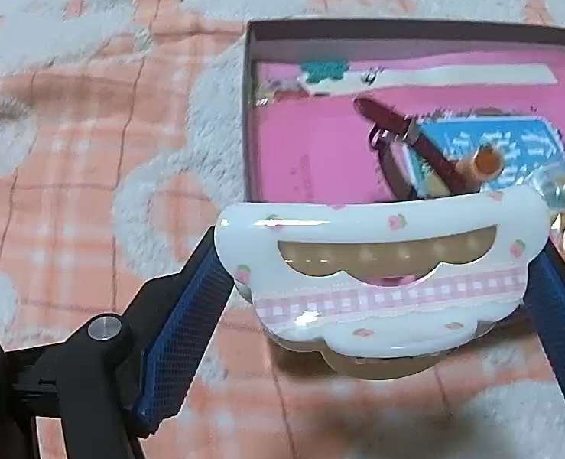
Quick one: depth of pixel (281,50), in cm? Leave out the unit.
32.8

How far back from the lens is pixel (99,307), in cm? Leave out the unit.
23.3

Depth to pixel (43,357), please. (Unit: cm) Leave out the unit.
8.3

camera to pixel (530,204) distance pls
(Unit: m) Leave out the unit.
0.097

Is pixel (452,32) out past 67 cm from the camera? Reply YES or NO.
NO

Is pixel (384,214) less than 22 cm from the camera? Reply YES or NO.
YES

